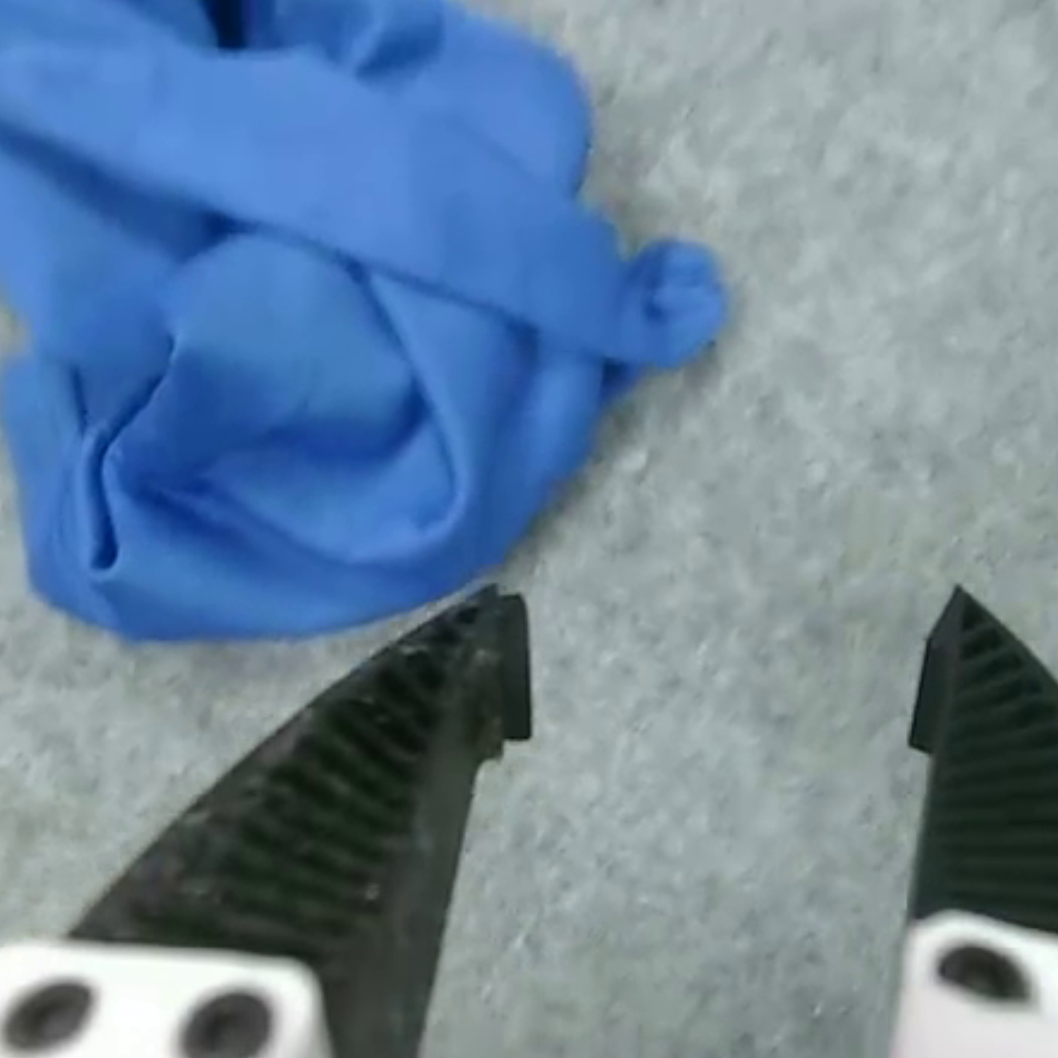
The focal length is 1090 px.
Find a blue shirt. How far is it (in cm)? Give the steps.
Position in the image: (308, 344)
Endpoints: (8, 304), (586, 98)
Apparent size = √((586 - 8)² + (304 - 98)²) = 614 px
True size ≈ 13.1 cm
Distance from the camera = focal length × true size / apparent size = 1090 × 13.1 / 614 = 23.3 cm
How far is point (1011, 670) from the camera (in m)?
0.117
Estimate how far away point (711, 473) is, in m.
0.279
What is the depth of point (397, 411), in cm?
22.5
